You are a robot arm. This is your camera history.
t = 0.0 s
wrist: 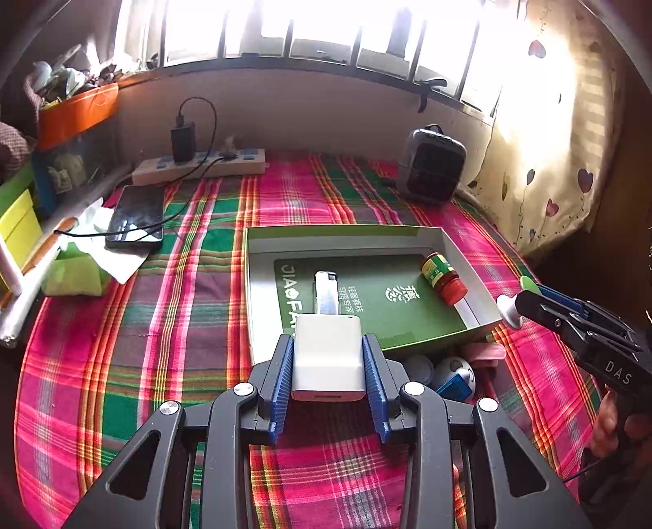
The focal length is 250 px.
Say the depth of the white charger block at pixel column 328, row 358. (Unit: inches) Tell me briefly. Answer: 4.2 in or so.
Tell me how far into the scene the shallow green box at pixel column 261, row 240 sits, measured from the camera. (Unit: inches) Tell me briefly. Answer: About 10.0 in from the camera.
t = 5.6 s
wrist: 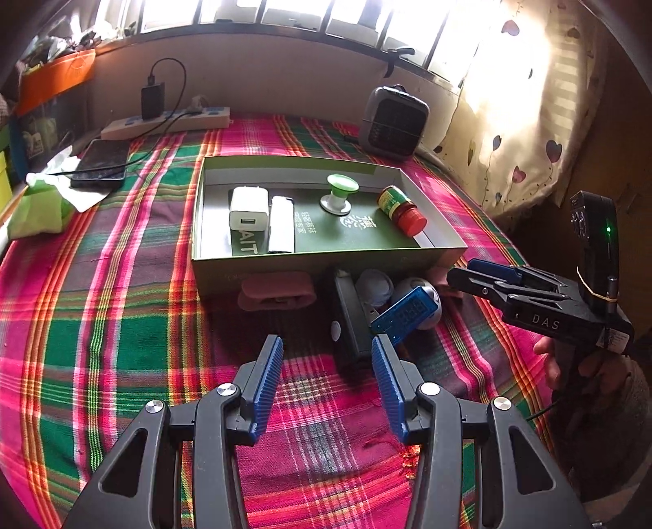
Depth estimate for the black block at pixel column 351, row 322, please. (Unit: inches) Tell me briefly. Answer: It's 5.6 in away.
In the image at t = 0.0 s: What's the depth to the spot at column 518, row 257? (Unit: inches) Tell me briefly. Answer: Roughly 14.8 in from the viewpoint.
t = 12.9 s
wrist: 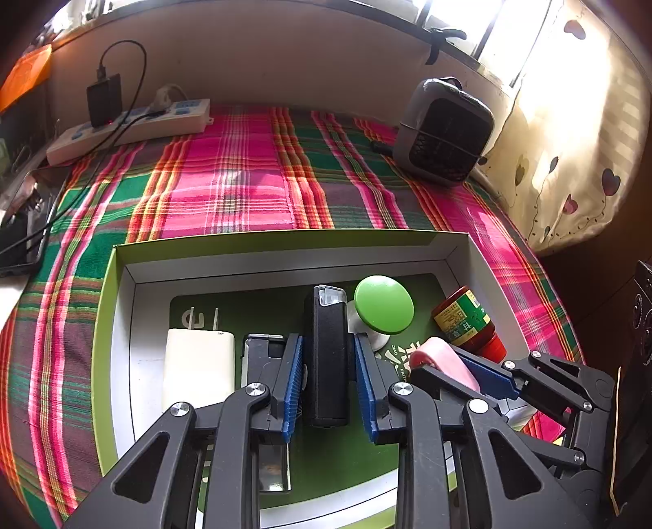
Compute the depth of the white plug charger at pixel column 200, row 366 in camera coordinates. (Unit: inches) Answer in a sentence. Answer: The camera is 3.6 in from the white plug charger at pixel column 200, row 366.
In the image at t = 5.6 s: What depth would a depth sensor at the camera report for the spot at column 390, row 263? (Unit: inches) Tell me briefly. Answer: 7.6 in from the camera.
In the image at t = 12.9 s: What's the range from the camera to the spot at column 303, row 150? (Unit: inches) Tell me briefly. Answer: Somewhere near 10.2 in.
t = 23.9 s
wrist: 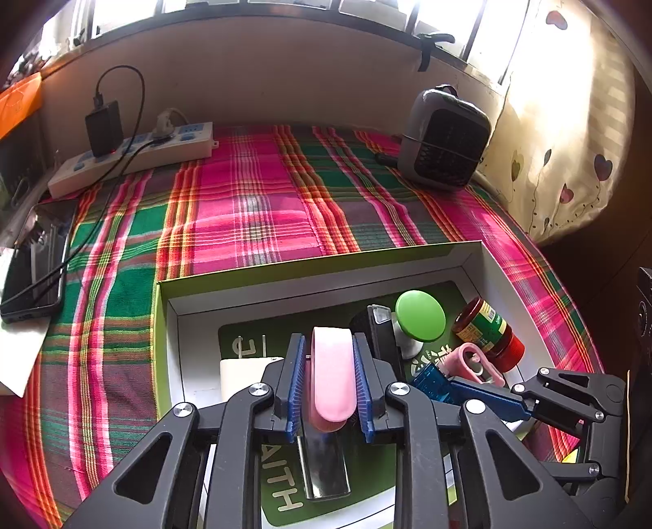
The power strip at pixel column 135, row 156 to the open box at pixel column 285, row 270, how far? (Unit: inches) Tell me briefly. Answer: 10.1 in or so.
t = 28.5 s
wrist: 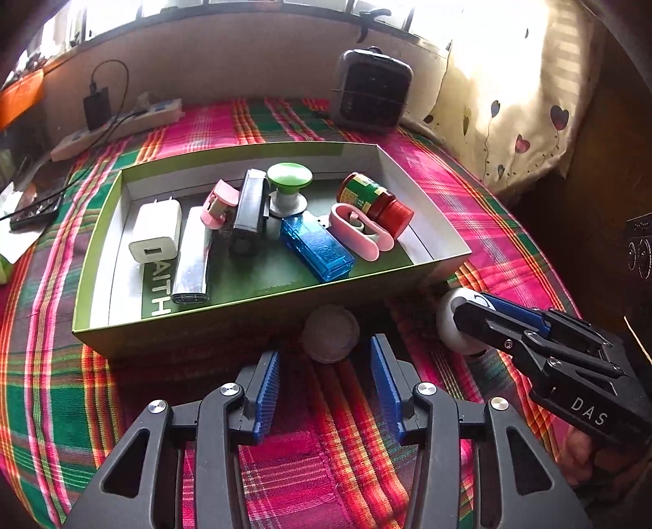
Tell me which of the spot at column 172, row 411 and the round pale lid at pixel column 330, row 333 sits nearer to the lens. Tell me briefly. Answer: The spot at column 172, row 411, it seems.
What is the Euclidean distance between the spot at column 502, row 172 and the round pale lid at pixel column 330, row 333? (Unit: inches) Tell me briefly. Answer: Just about 22.4 in.
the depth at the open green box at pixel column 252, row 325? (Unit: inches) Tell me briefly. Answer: About 4.7 in from the camera.
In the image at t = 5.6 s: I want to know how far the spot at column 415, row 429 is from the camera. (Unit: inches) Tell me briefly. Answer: 2.5 in from the camera.
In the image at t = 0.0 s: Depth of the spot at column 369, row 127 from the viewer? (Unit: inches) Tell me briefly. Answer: Its depth is about 19.4 in.
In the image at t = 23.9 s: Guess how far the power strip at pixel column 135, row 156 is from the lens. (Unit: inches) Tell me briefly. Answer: That's 8.2 in.
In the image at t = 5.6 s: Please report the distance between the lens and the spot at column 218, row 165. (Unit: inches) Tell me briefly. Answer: 8.8 in or so.
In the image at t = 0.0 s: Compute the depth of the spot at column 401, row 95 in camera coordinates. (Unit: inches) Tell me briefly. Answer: I'd say 17.2 in.
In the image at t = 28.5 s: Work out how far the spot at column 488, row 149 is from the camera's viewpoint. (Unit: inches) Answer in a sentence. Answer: The camera is 16.6 in from the spot at column 488, row 149.
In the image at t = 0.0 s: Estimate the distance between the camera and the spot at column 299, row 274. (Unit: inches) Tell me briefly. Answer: Around 9.9 in.
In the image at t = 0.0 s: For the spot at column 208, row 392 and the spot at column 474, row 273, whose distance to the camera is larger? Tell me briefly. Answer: The spot at column 474, row 273 lies farther out.
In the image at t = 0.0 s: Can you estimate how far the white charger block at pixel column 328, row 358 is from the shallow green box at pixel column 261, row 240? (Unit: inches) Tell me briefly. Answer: I get 7.0 in.
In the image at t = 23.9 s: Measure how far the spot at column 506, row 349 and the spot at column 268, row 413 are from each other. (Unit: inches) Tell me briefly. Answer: Close to 6.2 in.
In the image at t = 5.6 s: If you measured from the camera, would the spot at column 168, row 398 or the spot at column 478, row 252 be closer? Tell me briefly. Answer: Should be the spot at column 168, row 398.
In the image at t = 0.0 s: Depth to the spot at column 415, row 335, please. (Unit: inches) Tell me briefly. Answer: Close to 8.7 in.
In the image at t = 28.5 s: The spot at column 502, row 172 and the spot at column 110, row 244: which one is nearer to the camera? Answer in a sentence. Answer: It looks like the spot at column 110, row 244 is nearer.
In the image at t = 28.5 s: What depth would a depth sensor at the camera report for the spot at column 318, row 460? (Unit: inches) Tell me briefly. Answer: About 3.8 in.
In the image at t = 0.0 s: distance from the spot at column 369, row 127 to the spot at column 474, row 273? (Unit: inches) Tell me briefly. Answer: Around 16.5 in, point to point.
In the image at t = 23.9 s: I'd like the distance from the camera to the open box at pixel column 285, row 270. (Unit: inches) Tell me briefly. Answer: Its depth is about 5.3 in.
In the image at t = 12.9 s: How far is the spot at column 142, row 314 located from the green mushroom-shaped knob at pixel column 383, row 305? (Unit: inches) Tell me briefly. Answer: My estimate is 5.2 in.
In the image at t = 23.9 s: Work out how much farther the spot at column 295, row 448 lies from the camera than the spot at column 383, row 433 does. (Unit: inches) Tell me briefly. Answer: Close to 1.6 in.
